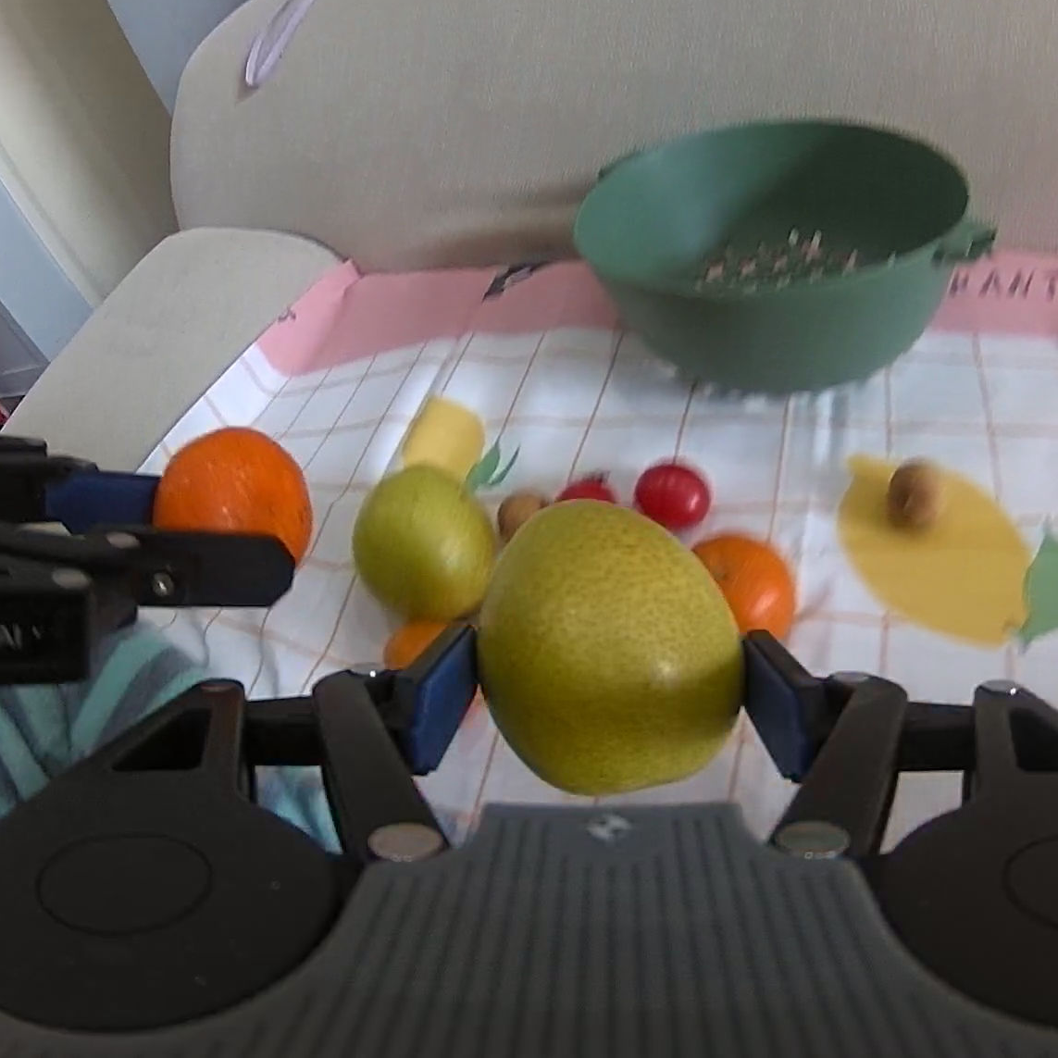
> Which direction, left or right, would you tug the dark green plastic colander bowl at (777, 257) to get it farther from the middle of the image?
right
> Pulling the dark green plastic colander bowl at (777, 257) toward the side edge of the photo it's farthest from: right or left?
left
